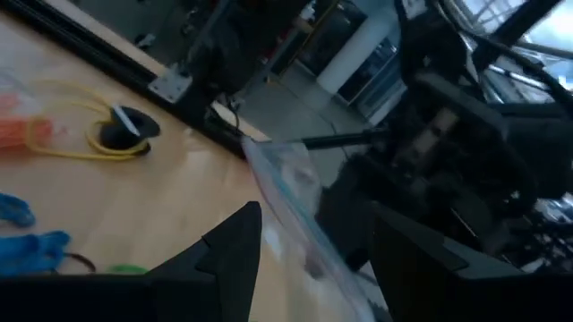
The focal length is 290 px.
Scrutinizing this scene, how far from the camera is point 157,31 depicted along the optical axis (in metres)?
2.71

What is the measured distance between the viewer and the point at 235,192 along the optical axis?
49.3 cm

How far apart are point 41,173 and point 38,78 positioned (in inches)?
6.89

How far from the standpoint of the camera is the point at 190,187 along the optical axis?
0.43m

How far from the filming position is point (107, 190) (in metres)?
0.33

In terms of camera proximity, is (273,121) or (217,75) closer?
(217,75)

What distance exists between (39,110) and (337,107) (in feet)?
15.06

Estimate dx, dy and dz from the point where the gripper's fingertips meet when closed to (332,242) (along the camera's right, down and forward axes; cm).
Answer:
(1.7, 2.9, 6.6)

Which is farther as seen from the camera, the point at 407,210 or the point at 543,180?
the point at 543,180

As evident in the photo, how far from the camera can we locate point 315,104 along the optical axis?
14.488 ft

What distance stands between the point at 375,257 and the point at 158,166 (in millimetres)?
389

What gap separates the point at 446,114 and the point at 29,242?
304 millimetres

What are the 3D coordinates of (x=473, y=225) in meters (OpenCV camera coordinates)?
(0.123, 0.041, 0.191)

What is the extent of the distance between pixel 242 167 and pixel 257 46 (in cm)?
22.6

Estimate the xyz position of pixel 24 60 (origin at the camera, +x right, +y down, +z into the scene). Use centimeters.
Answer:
(-35.9, -14.1, 39.1)

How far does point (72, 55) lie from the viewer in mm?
466

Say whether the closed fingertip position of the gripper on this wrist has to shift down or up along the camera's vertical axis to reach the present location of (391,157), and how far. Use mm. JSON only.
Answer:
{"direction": "up", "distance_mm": 23}

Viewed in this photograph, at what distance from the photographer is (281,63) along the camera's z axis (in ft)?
12.13

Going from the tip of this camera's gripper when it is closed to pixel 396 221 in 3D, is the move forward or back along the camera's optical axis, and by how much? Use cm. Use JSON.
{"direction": "back", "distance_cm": 2.3}

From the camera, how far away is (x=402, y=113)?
0.603 ft

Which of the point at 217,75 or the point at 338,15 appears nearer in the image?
the point at 217,75

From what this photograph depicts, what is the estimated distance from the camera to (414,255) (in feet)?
0.23

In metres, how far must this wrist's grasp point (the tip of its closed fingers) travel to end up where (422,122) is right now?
0.11

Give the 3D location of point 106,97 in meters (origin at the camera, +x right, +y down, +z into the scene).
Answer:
(-0.283, -0.103, 0.448)

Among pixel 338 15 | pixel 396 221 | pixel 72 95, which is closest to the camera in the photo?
pixel 396 221

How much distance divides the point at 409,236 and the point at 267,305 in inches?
13.22

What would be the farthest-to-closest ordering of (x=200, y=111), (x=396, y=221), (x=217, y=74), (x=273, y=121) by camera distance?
1. (x=273, y=121)
2. (x=200, y=111)
3. (x=217, y=74)
4. (x=396, y=221)
